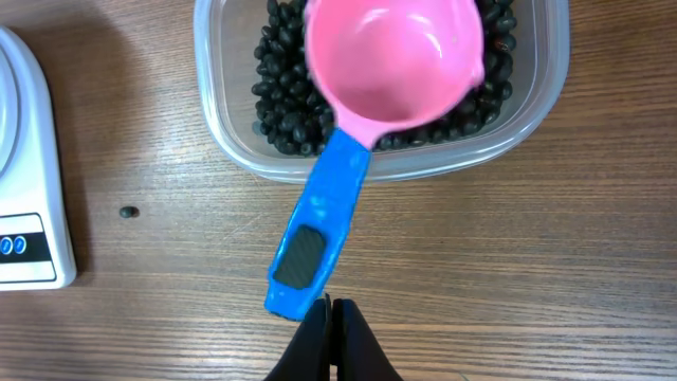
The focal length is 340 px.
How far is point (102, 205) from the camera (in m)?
0.271
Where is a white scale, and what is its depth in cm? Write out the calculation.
Position in the image: (36, 248)
Edge pixels: (38, 65), (38, 288)
Apparent span = 288 - 65 = 223 px
Real span ≈ 17.4 cm
Depth = focal length * real span / apparent span = 340 * 17.4 / 223 = 26.5 cm
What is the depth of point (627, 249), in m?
0.194
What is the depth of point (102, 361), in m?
0.279
